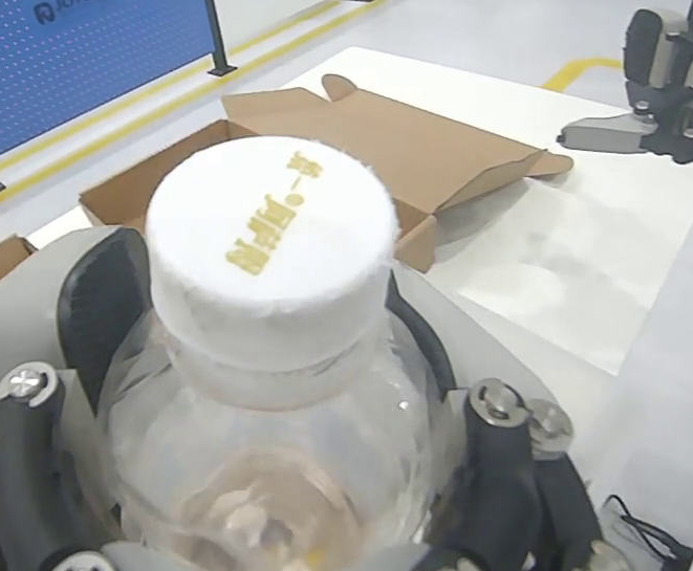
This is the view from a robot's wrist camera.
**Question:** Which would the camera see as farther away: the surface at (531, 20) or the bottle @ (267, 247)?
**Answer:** the surface at (531, 20)

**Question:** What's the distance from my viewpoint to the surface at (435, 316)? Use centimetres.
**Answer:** 11.5cm

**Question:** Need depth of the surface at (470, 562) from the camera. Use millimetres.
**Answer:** 70mm

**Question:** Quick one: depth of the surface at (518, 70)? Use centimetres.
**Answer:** 247.2cm

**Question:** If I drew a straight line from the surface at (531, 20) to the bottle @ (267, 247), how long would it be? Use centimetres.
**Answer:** 333.7cm

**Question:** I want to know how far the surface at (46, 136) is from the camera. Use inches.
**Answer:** 90.1in

